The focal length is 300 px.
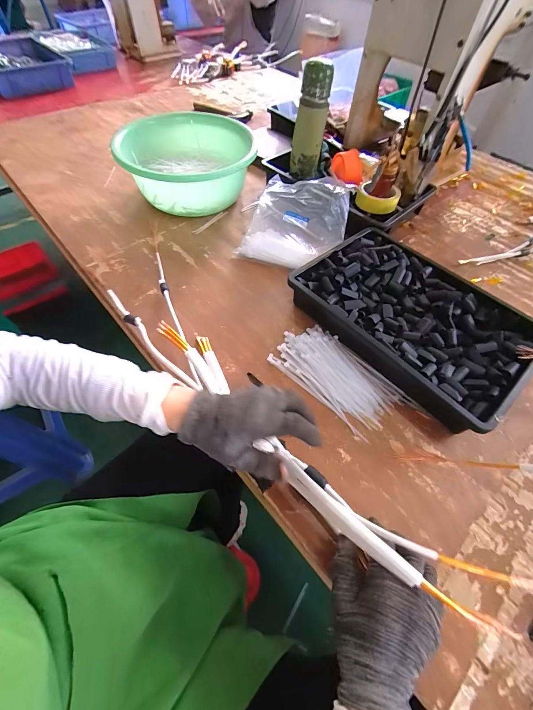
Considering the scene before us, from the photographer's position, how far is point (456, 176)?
0.85m

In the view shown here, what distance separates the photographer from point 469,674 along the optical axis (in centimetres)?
29.1

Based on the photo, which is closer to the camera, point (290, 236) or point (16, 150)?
point (290, 236)

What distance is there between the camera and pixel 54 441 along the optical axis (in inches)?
35.97

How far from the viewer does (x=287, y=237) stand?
61.2cm

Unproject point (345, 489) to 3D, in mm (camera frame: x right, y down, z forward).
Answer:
(102, 175, 383)

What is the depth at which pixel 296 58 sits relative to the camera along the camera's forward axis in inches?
56.61

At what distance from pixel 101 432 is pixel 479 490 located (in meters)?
1.14

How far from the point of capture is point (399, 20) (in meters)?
0.64

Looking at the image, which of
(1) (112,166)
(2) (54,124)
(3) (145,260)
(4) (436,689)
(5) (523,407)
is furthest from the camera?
(2) (54,124)

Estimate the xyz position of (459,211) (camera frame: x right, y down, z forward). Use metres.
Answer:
(0.497, -0.371, 0.761)

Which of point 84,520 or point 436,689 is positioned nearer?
point 436,689

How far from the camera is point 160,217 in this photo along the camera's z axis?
2.292ft

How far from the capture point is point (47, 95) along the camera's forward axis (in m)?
1.05

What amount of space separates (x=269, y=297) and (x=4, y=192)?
218.3 cm

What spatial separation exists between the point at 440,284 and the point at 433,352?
15.1 cm

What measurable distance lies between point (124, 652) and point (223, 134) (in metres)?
0.99

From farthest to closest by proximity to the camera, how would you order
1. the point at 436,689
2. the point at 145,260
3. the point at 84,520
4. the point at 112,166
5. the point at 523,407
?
the point at 112,166 > the point at 145,260 > the point at 523,407 > the point at 84,520 > the point at 436,689

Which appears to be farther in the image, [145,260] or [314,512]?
[145,260]

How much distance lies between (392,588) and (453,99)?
2.966 ft

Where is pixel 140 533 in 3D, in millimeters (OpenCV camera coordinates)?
(-184, 261, 432)

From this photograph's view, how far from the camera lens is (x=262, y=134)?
36.05 inches

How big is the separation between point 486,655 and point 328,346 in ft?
1.28
